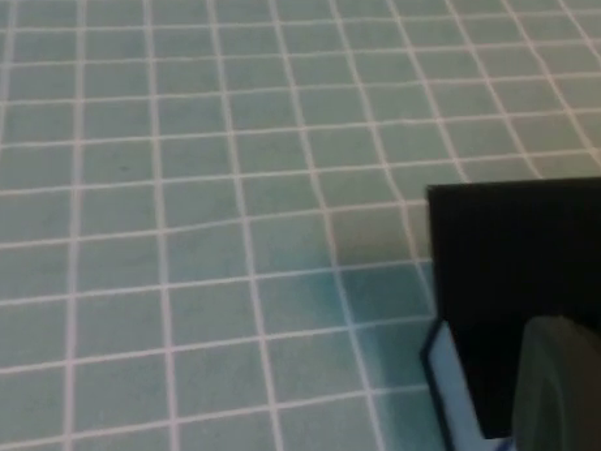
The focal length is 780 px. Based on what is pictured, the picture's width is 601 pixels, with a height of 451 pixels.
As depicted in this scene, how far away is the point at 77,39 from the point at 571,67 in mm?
366

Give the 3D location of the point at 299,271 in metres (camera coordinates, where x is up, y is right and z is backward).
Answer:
(-0.026, -0.001, -0.445)

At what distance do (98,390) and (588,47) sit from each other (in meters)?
0.45

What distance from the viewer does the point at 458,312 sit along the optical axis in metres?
0.38

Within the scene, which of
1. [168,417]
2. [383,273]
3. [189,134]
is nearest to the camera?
[168,417]

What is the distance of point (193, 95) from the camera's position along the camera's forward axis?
0.54 m

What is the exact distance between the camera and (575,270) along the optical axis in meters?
0.39

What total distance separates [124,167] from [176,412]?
6.82 inches

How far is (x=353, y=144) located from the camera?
1.705 feet

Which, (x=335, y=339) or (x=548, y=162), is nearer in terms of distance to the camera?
(x=335, y=339)

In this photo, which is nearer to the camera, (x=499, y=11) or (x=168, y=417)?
(x=168, y=417)

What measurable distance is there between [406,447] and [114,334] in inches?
6.21

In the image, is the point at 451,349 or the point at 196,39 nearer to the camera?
the point at 451,349

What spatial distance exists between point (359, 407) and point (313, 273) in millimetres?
85

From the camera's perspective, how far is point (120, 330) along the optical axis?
1.347 ft

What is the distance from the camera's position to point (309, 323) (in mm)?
422

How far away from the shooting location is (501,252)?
0.39m

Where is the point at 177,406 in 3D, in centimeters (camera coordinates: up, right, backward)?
(-8.8, -6.0, -38.5)

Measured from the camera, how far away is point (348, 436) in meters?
0.38

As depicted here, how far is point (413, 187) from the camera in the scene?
0.50 metres

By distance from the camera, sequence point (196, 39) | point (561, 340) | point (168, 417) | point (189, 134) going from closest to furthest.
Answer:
point (561, 340) → point (168, 417) → point (189, 134) → point (196, 39)

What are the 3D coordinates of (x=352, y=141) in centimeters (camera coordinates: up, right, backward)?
(5.6, 3.5, -52.0)

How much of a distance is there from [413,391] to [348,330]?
0.154ft
